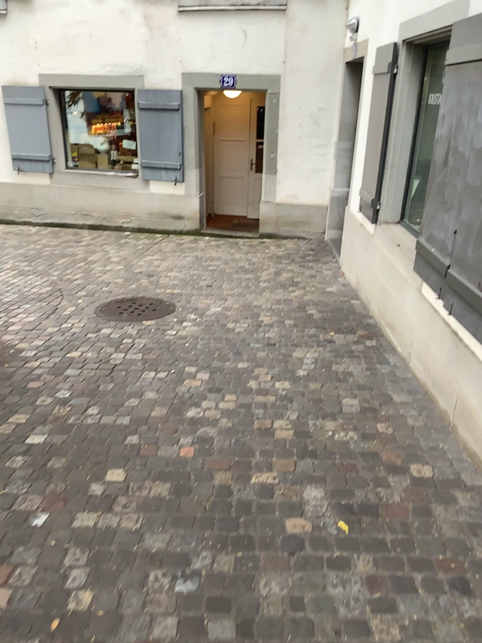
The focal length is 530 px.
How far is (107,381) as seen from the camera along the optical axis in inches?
136

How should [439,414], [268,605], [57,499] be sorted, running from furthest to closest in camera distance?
[439,414]
[57,499]
[268,605]

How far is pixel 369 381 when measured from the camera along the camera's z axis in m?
3.42

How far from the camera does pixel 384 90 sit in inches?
184

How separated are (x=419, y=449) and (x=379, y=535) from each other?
0.70m

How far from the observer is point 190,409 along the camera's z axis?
3100 mm

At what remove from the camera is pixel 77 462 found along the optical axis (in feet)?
8.54

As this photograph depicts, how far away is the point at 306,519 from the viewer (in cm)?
219

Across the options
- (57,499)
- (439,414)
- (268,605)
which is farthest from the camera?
(439,414)

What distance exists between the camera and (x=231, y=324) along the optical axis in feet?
14.5

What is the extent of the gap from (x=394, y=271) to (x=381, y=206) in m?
0.96

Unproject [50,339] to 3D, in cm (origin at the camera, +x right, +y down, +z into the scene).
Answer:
(-148, 19, 417)

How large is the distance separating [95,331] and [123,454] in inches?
71.9

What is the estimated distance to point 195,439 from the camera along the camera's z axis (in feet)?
9.16

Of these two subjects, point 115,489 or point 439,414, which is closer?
point 115,489

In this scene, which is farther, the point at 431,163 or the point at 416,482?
the point at 431,163

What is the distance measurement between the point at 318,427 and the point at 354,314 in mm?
1996

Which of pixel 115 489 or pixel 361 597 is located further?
pixel 115 489

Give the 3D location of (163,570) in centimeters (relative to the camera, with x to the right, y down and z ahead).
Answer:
(-28, 93, 195)

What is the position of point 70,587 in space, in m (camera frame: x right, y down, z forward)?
(-0.60, 0.96, 1.88)

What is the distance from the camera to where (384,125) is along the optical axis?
15.4 feet

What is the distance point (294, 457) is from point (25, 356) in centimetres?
224

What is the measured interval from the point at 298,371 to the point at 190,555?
1731 millimetres
